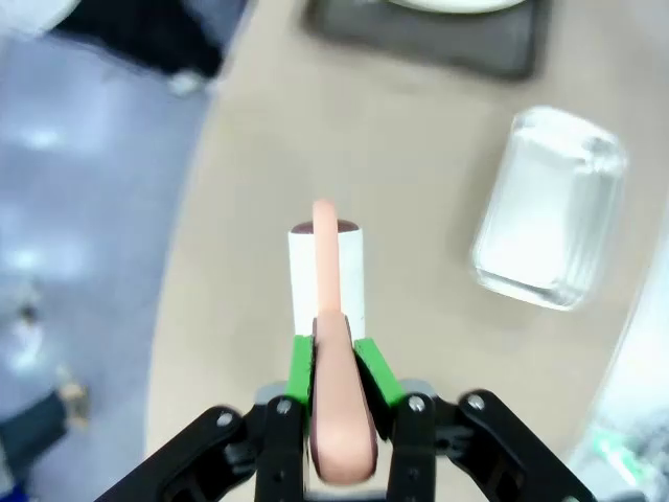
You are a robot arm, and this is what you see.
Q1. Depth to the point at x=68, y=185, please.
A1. 152.8 cm

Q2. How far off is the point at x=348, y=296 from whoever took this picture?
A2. 19.5 cm

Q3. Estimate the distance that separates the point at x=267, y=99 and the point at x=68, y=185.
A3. 164.8 cm

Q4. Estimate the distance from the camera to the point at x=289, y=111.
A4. 42.9 cm

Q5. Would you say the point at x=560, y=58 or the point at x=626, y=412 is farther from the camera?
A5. the point at x=626, y=412

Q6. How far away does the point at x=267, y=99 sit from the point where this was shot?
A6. 43.3 cm

